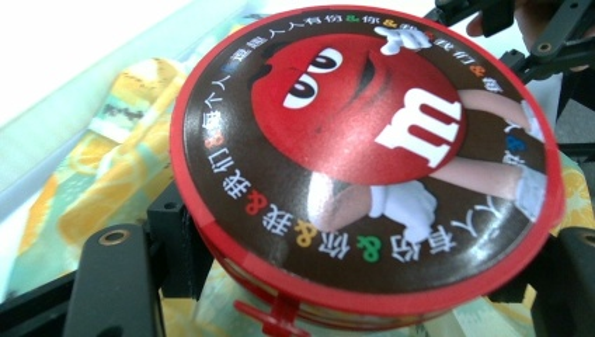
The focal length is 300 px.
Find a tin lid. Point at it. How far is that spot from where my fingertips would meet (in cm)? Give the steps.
Where the fingertips would meet: pixel (325, 186), depth ≈ 11.2 cm
Tin lid: pixel (366, 162), depth ≈ 6.9 cm
Forward = object depth - fingertip depth = 6.9 - 11.2 = -4.3 cm
Right of the fingertips ≈ 0.5 cm
Down from the fingertips ≈ -0.8 cm
Straight-line distance = √(forward² + right² + down²) = √((-4.3)² + 0.5² + (-0.8)²) = 4.4 cm
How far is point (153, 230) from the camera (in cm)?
8.0
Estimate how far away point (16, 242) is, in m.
0.15
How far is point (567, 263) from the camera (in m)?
0.07
